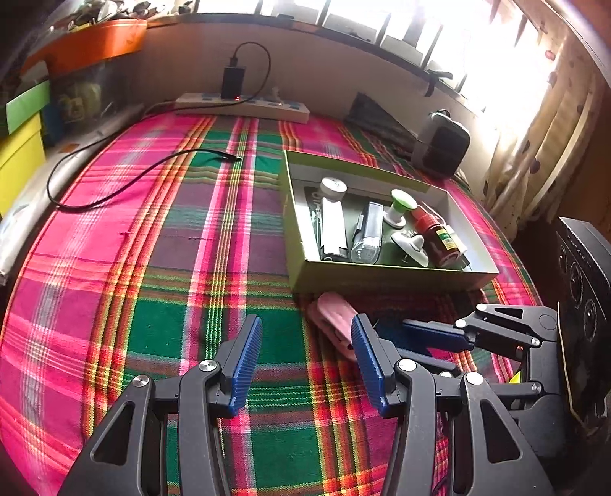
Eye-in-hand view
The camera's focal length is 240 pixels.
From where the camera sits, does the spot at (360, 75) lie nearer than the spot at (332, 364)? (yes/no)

No.

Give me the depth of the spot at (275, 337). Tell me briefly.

Close to 14.0 centimetres.

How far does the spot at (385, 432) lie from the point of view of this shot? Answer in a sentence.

The camera is 11.4 centimetres from the spot at (385, 432).

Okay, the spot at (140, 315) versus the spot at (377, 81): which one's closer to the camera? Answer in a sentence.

The spot at (140, 315) is closer.

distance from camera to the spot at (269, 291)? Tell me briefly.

15.8 centimetres from the camera.

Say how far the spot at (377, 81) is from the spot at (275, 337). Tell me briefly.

Close to 57.7 centimetres.

